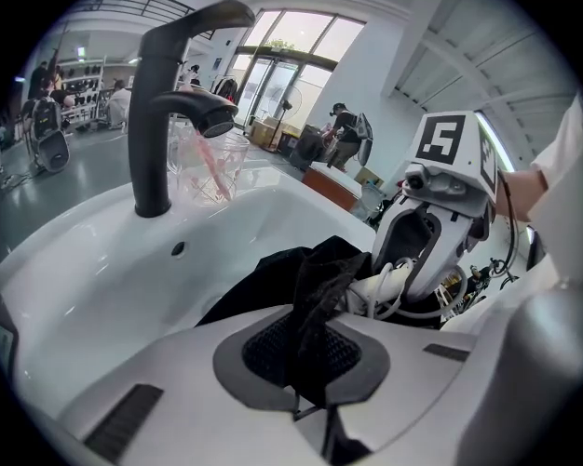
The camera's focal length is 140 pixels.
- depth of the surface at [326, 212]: 0.34 meters
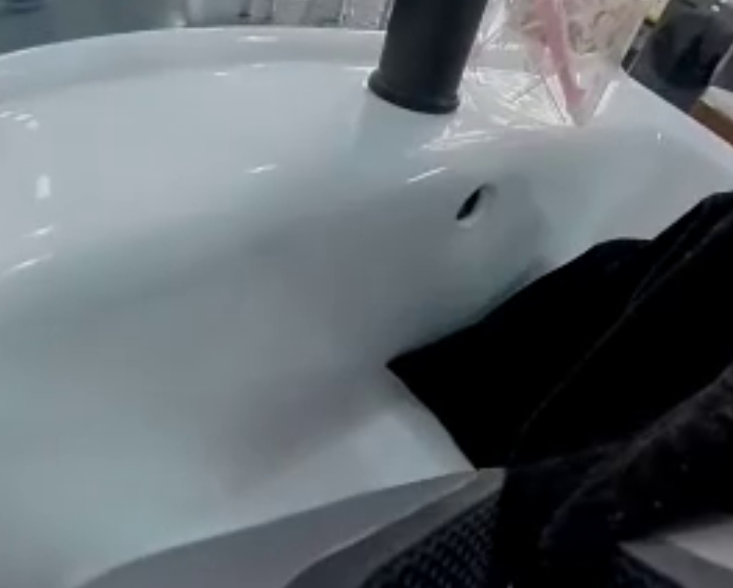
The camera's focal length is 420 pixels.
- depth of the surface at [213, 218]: 0.12 meters
